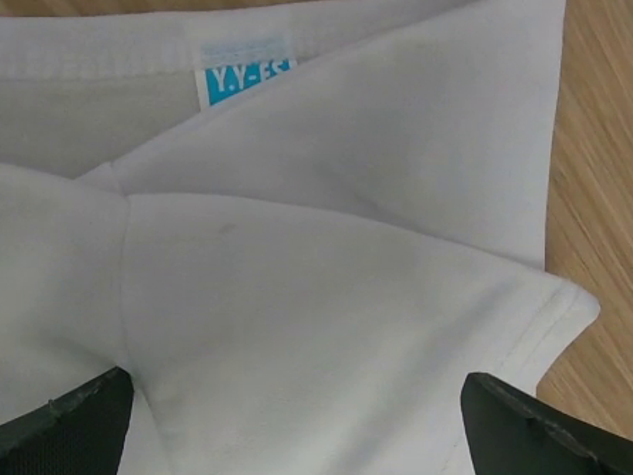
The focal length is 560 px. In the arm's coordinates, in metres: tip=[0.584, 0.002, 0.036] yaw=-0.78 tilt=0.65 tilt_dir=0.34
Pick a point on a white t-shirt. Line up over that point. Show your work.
White t-shirt: at (300, 256)
Going straight down, the gripper lands at: (290, 371)
Gap right in the image ≈ 0.004 m
Gap up in the image ≈ 0.032 m
Image right, in the arm's axes = (cos(yaw), sin(yaw)) = (cos(-0.78), sin(-0.78)) = (0.711, -0.703)
Image up, in the arm's axes = (-sin(yaw), cos(yaw)) = (0.703, 0.711)
Move = gap right · image right + gap up · image up = 0.004 · (0.711, -0.703) + 0.032 · (0.703, 0.711) = (0.025, 0.020) m
Target = tip + move = (0.584, 0.002) + (0.025, 0.020) = (0.609, 0.022) m
Length of the move = √(0.025² + 0.020²) = 0.032 m
Already lined up (within 0.02 m)? 0.032 ≥ 0.02, so no
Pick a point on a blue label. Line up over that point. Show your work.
Blue label: at (228, 81)
Going straight down, the gripper lands at: (290, 371)
Gap right in the image ≈ -0.014 m
Gap up in the image ≈ 0.076 m
Image right, in the arm's axes = (cos(yaw), sin(yaw)) = (cos(-0.78), sin(-0.78)) = (0.711, -0.703)
Image up, in the arm's axes = (-sin(yaw), cos(yaw)) = (0.703, 0.711)
Move = gap right · image right + gap up · image up = -0.014 · (0.711, -0.703) + 0.076 · (0.703, 0.711) = (0.043, 0.064) m
Target = tip + move = (0.584, 0.002) + (0.043, 0.064) = (0.627, 0.066) m
Length of the move = √(0.043² + 0.064²) = 0.077 m
Already lined up (within 0.02 m)? 0.077 ≥ 0.02, so no
